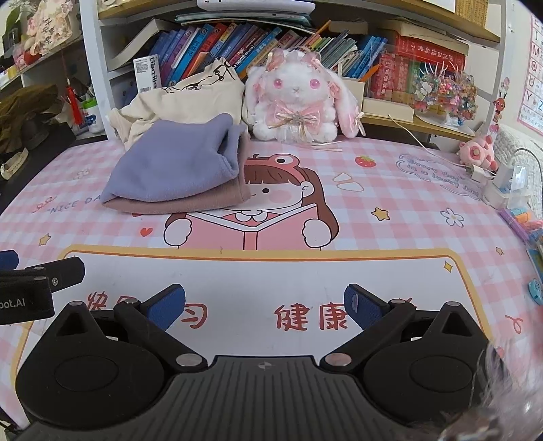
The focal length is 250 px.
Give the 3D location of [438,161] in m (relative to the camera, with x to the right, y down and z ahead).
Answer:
(0.369, -0.134, 0.422)

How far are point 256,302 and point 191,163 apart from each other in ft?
0.643

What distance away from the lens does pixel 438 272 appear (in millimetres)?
231

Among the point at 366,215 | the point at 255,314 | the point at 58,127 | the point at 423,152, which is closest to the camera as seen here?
the point at 255,314

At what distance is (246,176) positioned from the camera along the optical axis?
0.370 m

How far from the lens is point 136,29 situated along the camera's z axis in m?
0.515

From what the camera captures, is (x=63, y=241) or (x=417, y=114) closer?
(x=63, y=241)

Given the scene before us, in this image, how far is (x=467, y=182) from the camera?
36.9 centimetres

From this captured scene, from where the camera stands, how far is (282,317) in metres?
0.209

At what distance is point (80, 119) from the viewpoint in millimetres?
529

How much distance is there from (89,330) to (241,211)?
0.259 meters

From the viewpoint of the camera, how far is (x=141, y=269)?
0.814ft

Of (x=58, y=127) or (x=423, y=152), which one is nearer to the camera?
(x=423, y=152)

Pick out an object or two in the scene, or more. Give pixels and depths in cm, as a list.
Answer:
- white plush rabbit (299,98): 38.9 cm
- pink checked cartoon-print tabletop (390,190): 34.2 cm

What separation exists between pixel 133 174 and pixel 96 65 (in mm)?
375

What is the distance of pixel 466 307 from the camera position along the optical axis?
0.194 m

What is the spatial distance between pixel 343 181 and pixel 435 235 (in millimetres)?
155

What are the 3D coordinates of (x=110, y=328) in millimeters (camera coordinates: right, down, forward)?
(-57, 39, 77)
